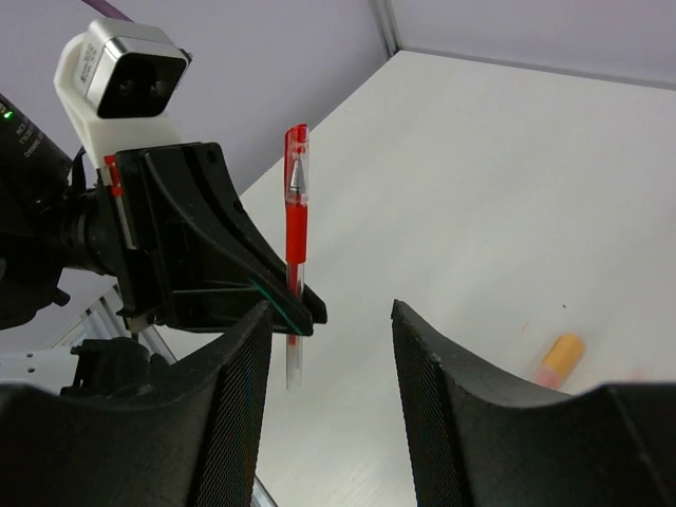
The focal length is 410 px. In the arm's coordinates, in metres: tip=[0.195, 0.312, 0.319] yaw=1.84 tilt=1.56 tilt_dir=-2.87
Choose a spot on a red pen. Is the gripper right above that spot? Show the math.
Red pen: pixel (297, 166)
Going straight down, the gripper lands at: (452, 481)
Gap right in the picture ≈ -0.011 m
Gap up in the picture ≈ 0.070 m
Picture right, in the arm's axes = (cos(yaw), sin(yaw)) = (cos(1.84), sin(1.84)) = (-0.266, 0.964)
Picture up, in the arm's axes = (-sin(yaw), cos(yaw)) = (-0.964, -0.266)
Move = gap right × picture right + gap up × picture up = -0.011 × (-0.266, 0.964) + 0.070 × (-0.964, -0.266) = (-0.065, -0.029) m
Target = tip + move = (0.195, 0.312) + (-0.065, -0.029) = (0.130, 0.283) m
Length of the move = √((-0.065)² + (-0.029)²) = 0.071 m
Lined up (within 0.02 m)? 0.071 ≥ 0.02, so no
